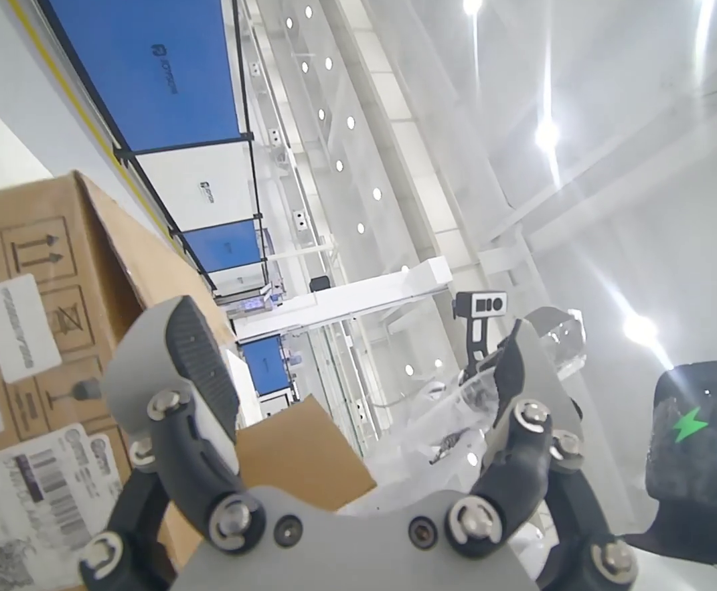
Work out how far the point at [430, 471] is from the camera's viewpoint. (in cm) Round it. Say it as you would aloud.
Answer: Forty-six centimetres
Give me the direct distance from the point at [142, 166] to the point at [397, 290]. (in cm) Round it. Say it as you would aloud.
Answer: Five hundred eighty-eight centimetres
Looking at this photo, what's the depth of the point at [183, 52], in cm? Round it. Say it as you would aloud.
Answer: Two hundred seven centimetres
